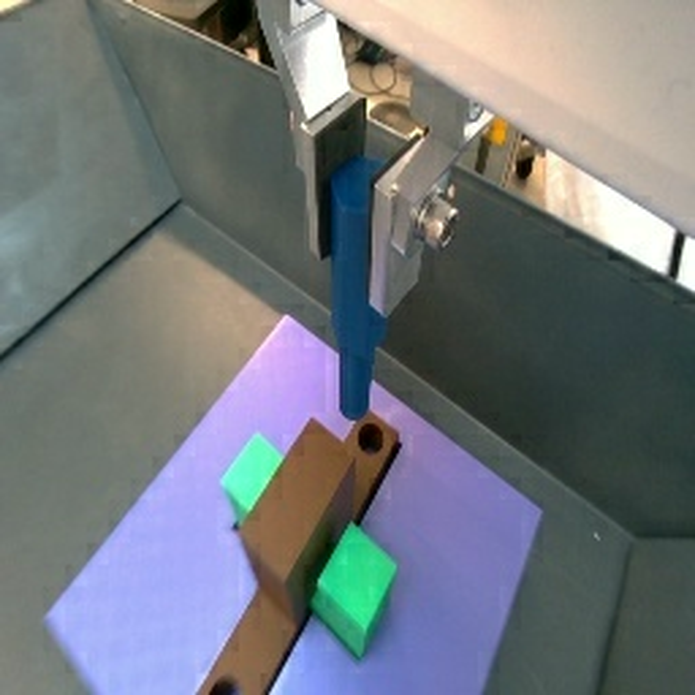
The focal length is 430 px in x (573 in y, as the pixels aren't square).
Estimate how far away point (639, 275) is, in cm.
25.6
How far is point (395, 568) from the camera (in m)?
0.218
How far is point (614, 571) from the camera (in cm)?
32.3
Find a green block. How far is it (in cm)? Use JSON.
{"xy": [354, 590], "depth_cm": 21.3}
